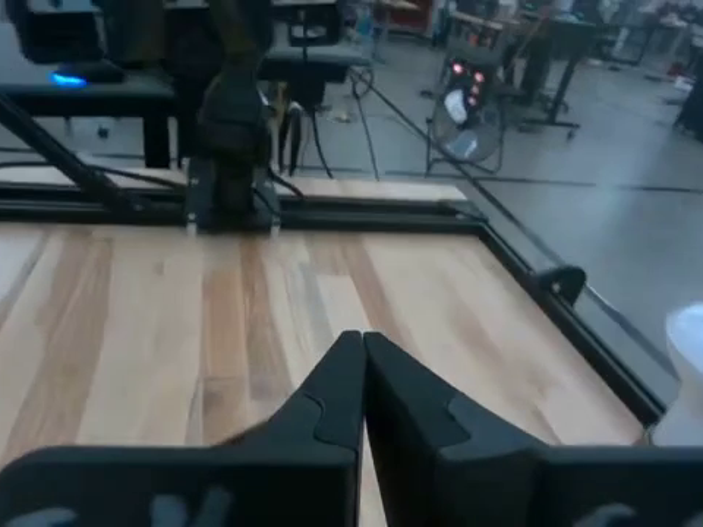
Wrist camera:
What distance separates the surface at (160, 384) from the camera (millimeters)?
390 millimeters
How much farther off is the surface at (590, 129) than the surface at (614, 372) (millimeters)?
4312 millimeters
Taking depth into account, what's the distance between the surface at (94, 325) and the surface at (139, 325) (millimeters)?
41 millimeters
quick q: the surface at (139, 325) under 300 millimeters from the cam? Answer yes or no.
No
